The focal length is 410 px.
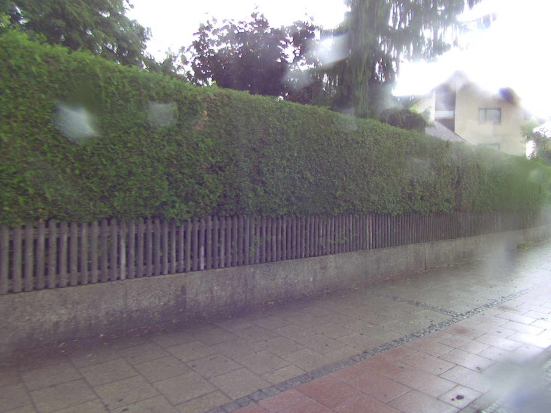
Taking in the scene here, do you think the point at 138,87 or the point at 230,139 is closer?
the point at 138,87

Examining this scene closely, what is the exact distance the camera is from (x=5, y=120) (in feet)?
10.7

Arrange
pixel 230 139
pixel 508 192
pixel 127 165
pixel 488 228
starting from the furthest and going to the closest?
pixel 508 192
pixel 488 228
pixel 230 139
pixel 127 165

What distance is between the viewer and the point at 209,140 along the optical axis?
14.7 ft

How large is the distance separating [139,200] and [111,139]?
0.62m

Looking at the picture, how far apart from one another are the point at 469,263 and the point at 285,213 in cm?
522

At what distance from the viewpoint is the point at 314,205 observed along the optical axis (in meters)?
5.71

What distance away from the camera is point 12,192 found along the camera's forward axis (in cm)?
330

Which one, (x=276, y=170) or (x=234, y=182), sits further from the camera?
(x=276, y=170)

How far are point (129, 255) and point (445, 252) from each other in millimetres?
6545

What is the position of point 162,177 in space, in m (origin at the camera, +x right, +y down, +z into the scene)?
(-1.15, -0.29, 4.15)

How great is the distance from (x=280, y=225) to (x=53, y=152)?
9.17 feet

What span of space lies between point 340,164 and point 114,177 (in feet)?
10.7

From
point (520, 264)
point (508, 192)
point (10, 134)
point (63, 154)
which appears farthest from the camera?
point (508, 192)

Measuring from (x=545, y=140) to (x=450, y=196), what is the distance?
18325 mm

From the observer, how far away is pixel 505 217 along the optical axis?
36.3ft

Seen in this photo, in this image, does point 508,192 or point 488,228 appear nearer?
point 488,228

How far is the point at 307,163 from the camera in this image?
551 cm

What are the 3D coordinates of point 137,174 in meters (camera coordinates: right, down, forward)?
(-1.35, -0.30, 3.98)

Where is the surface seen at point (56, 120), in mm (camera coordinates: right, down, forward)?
(-1899, -719, 3495)

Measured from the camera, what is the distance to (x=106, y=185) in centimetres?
378

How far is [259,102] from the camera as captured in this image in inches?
199

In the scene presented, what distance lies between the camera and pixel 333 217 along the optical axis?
239 inches
